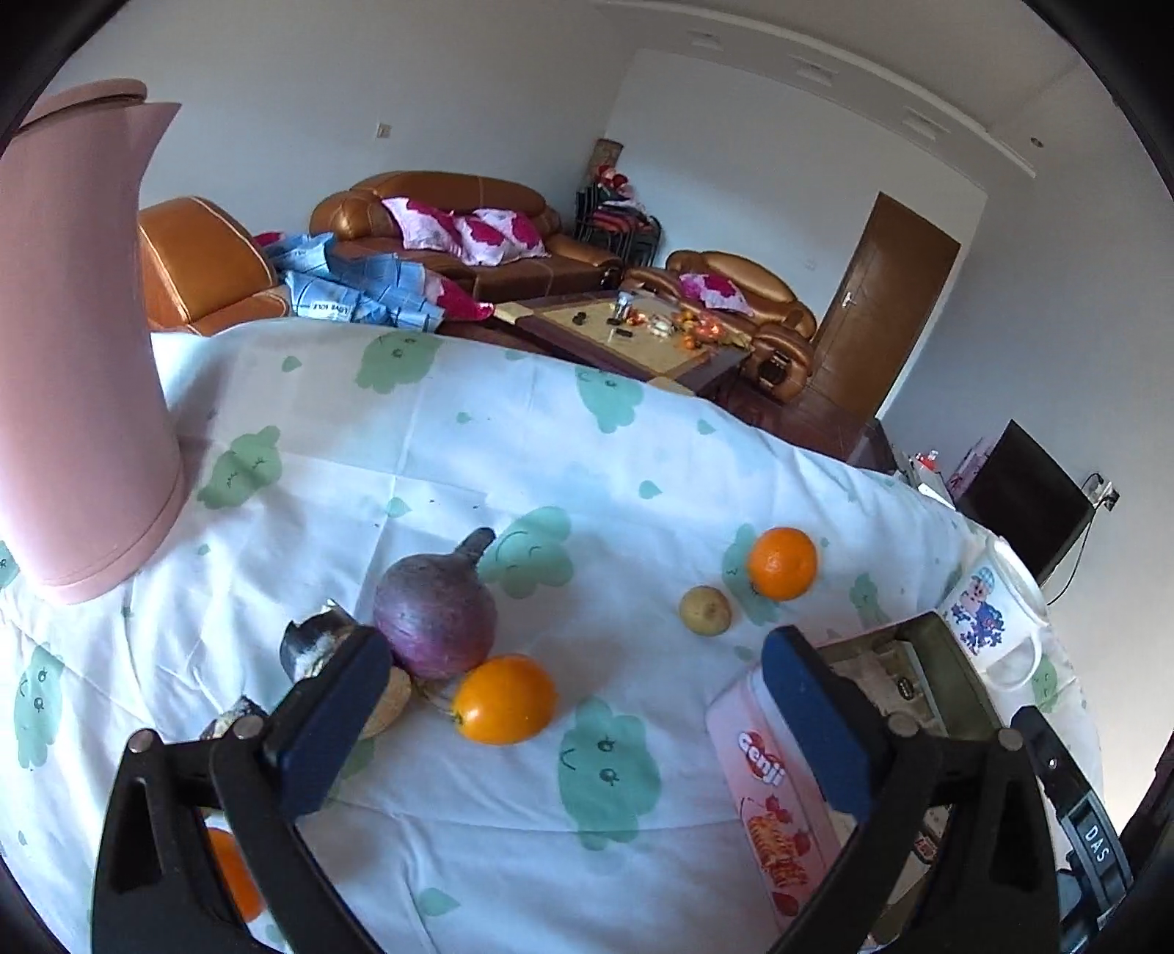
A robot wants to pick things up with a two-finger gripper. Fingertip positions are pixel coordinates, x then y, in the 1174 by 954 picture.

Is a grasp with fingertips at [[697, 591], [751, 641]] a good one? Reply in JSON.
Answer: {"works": false, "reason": "slips"}

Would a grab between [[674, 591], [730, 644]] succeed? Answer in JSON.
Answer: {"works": true}

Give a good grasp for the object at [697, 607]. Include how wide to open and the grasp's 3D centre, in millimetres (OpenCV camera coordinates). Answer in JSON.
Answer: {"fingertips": [[642, 593], [753, 638]], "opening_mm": 71, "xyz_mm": [69, 63, 233]}

